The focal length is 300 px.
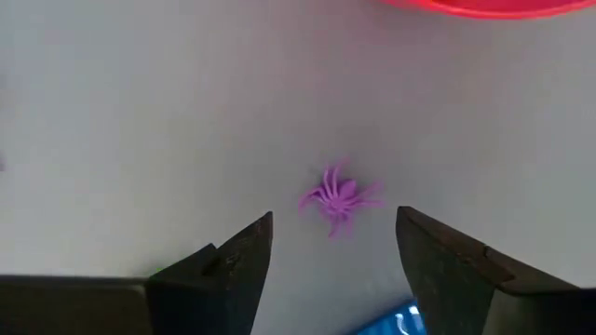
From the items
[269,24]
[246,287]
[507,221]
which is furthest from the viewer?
[507,221]

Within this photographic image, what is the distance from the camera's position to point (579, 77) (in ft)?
0.360

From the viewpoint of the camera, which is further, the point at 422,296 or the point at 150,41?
the point at 150,41

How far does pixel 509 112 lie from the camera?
0.114 m

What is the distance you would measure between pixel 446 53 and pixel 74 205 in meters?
0.164

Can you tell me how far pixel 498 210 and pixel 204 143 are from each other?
4.93 inches

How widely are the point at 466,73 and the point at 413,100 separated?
2.1 centimetres

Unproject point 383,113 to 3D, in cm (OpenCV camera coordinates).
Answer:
(3.2, -2.2, 11.5)

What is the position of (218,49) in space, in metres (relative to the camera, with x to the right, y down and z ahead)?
(-0.030, -0.044, 0.110)

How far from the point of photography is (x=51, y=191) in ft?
0.422

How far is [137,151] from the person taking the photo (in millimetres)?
122

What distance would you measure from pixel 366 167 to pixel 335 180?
13 mm

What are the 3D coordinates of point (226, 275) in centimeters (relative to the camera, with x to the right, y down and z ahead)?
(-1.5, 2.1, 6.1)

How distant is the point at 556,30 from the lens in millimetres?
105

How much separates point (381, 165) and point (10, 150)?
15.3 centimetres

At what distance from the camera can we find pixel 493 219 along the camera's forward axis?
0.418ft

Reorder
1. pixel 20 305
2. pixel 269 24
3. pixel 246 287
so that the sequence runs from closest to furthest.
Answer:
pixel 20 305 < pixel 246 287 < pixel 269 24

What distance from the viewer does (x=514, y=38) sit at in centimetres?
10.6

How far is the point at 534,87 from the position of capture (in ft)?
0.364

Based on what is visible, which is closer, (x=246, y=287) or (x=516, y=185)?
(x=246, y=287)

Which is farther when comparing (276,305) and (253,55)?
(276,305)

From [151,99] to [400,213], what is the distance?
0.335 feet

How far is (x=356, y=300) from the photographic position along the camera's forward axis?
0.464 feet
